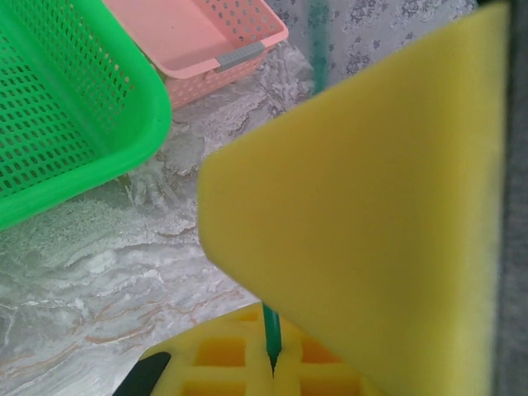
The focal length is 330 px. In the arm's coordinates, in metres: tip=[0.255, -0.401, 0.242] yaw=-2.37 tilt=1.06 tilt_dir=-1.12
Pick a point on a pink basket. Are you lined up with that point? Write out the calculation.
Pink basket: at (204, 44)
Spot straight below the gripper: (140, 363)
Offset right in the image ≈ 0.004 m
Offset up in the image ≈ 0.395 m
Image right, in the arm's axes = (cos(yaw), sin(yaw)) = (cos(-2.37), sin(-2.37)) = (-0.717, -0.697)
Image up, in the arm's axes = (-sin(yaw), cos(yaw)) = (0.697, -0.717)
Move = offset right * image right + offset up * image up = 0.004 * (-0.717, -0.697) + 0.395 * (0.697, -0.717) = (0.272, -0.286) m
Target = tip + move = (0.255, -0.401) + (0.272, -0.286) = (0.527, -0.687) m
Length of the move = sqrt(0.272^2 + (-0.286)^2) = 0.395 m
Lined up (within 0.02 m)? 0.395 >= 0.02, so no
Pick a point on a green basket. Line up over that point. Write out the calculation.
Green basket: at (85, 106)
Spot straight below the gripper: (140, 363)
Offset right in the image ≈ -0.099 m
Offset up in the image ≈ 0.221 m
Image right, in the arm's axes = (cos(yaw), sin(yaw)) = (cos(-2.37), sin(-2.37)) = (-0.717, -0.697)
Image up, in the arm's axes = (-sin(yaw), cos(yaw)) = (0.697, -0.717)
Move = offset right * image right + offset up * image up = -0.099 * (-0.717, -0.697) + 0.221 * (0.697, -0.717) = (0.225, -0.089) m
Target = tip + move = (0.255, -0.401) + (0.225, -0.089) = (0.480, -0.490) m
Length of the move = sqrt(0.225^2 + (-0.089)^2) = 0.242 m
Already lined up (within 0.02 m)? 0.242 >= 0.02, so no
